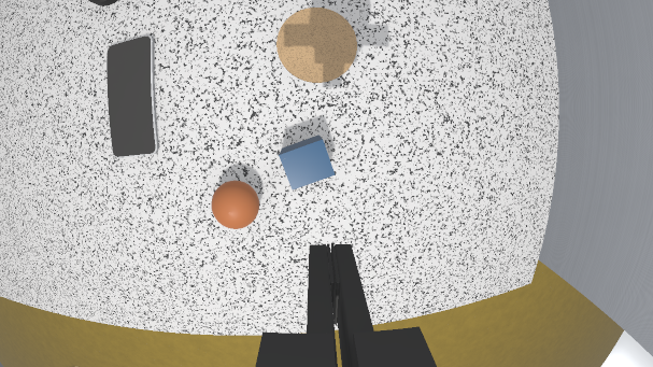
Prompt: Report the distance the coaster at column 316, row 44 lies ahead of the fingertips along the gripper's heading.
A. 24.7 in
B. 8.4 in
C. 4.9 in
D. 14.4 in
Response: B

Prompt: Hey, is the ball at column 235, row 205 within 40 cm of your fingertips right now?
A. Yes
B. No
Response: A

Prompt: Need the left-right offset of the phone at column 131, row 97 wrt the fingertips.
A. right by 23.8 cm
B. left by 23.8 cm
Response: B

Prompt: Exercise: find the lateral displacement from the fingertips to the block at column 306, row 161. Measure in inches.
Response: Left by 0.6 in.

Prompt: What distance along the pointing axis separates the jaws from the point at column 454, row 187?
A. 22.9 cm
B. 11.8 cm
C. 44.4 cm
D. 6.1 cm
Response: A

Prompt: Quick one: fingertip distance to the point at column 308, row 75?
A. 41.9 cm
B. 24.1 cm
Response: B

